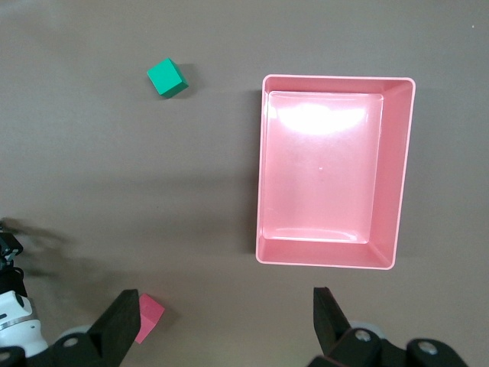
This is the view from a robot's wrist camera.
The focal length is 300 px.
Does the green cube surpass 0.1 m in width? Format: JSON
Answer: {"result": false}
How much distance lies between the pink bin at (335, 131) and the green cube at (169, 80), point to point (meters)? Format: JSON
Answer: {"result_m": 0.327}
